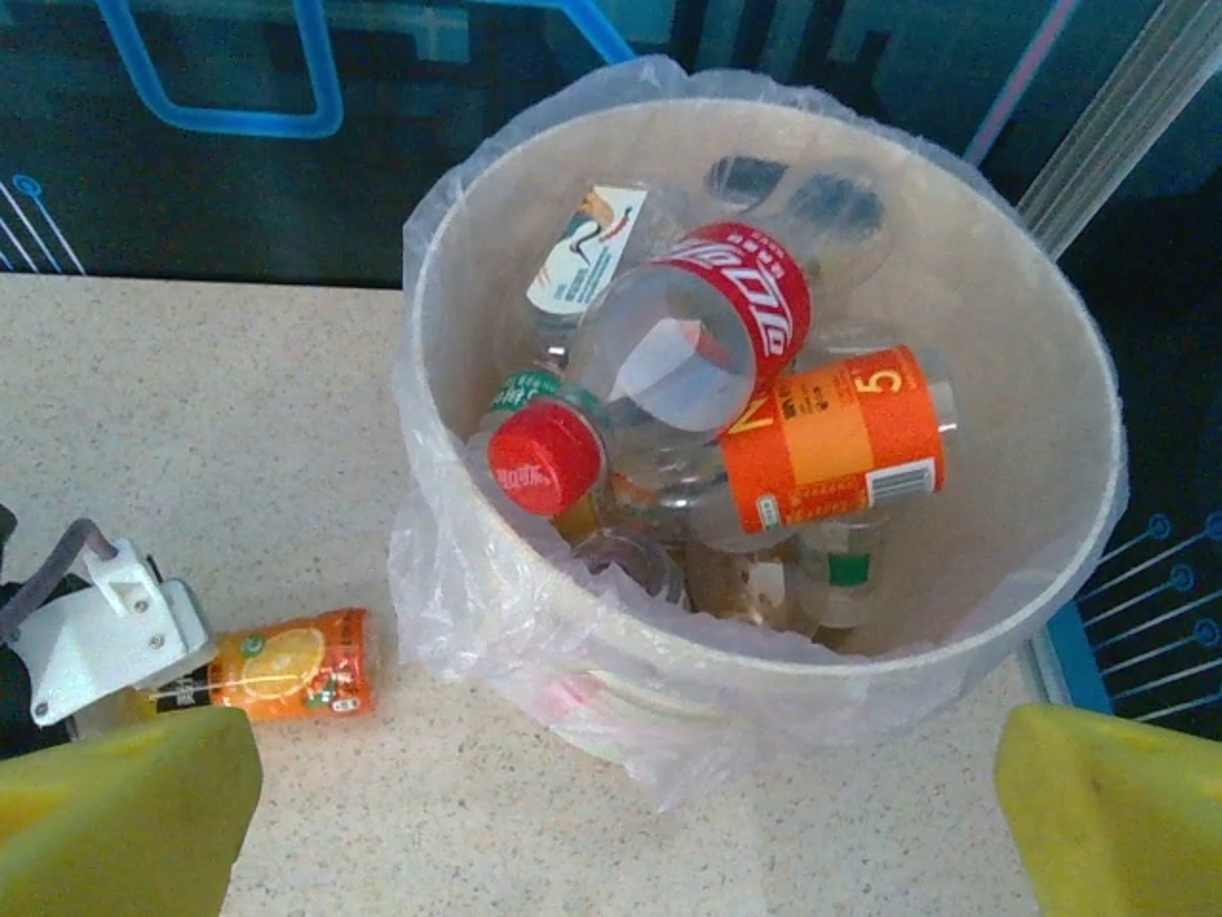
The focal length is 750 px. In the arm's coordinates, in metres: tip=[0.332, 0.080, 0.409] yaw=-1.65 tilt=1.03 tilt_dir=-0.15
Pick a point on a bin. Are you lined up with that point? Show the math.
Bin: at (1070, 554)
Where the gripper would land, going straight down: (544, 899)
Error right in the image ≈ 0.158 m
Error up in the image ≈ 0.083 m
Image right, in the arm's axes = (cos(yaw), sin(yaw)) = (cos(-1.65), sin(-1.65)) = (-0.079, -0.997)
Image up, in the arm's axes = (-sin(yaw), cos(yaw)) = (0.997, -0.079)
Move = error right * image right + error up * image up = 0.158 * (-0.079, -0.997) + 0.083 * (0.997, -0.079) = (0.070, -0.164) m
New position = tip + move = (0.332, 0.080) + (0.070, -0.164) = (0.402, -0.084) m
Distance to move = sqrt(0.070^2 + (-0.164)^2) = 0.178 m
Lined up (within 0.02 m)? 0.178 >= 0.02, so no
